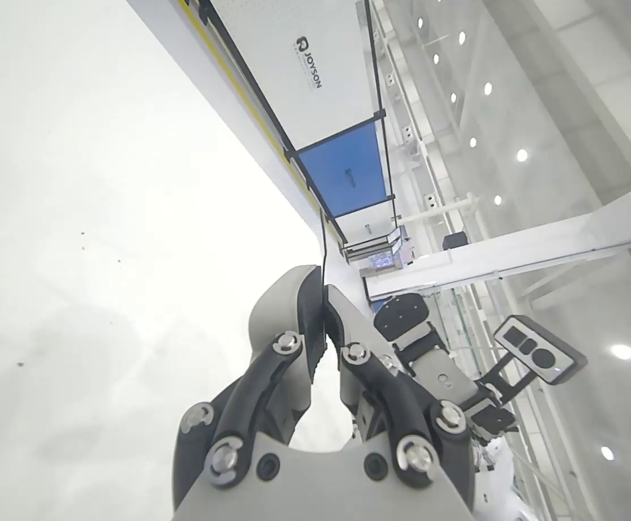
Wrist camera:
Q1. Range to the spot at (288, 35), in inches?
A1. 55.3 in

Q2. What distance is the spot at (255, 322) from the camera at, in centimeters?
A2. 10.1 cm

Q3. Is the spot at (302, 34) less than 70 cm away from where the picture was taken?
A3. no

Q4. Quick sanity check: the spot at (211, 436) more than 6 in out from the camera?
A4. no

